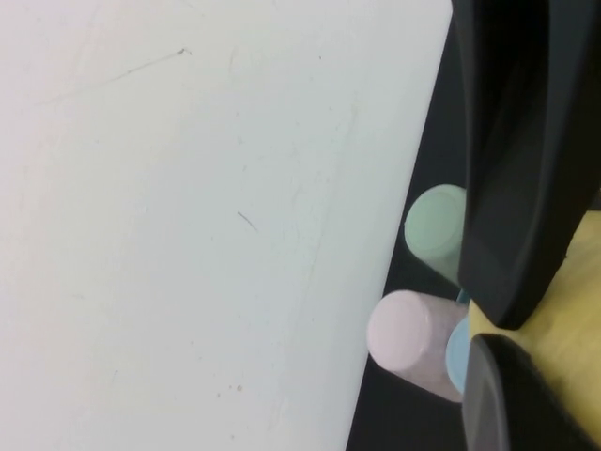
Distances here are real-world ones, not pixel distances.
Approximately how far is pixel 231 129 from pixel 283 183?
0.232ft

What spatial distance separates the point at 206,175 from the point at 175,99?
0.065m

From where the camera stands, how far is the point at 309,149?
0.547m

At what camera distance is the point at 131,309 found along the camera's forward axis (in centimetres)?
43.7

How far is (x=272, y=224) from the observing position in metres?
0.519

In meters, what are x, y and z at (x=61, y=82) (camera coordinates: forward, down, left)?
(0.404, -0.104, 0.169)

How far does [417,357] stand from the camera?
1.226ft

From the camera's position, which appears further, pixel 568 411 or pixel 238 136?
pixel 238 136

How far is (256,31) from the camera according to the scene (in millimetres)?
509

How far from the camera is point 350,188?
1.906ft

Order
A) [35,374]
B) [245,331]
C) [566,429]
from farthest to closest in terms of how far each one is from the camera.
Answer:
[245,331] → [35,374] → [566,429]

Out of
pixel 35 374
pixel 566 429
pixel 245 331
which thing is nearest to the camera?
pixel 566 429

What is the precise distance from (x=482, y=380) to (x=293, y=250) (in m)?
0.428

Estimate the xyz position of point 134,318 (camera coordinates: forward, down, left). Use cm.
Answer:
(43.8, 6.7, 12.8)

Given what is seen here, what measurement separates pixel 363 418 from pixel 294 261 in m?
0.185

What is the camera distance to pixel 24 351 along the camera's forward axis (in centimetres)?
39.0

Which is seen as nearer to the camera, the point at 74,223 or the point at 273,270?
the point at 74,223

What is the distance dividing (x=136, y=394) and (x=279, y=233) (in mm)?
183

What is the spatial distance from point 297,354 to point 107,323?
186mm

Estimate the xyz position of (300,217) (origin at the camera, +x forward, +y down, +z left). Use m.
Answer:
(0.540, -0.013, 0.003)

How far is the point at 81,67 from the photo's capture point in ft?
1.350

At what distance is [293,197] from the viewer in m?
0.535
